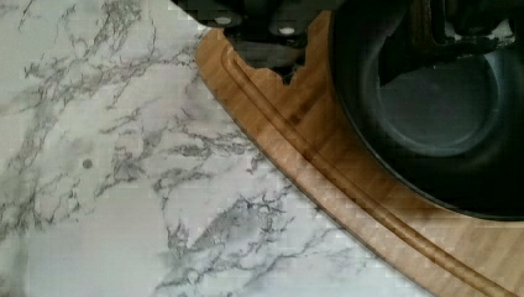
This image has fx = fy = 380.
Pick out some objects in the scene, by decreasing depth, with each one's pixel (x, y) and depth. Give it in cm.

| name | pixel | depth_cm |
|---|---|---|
| black pan | [451, 133] | 25.3 |
| wooden cutting board | [300, 126] | 25.1 |

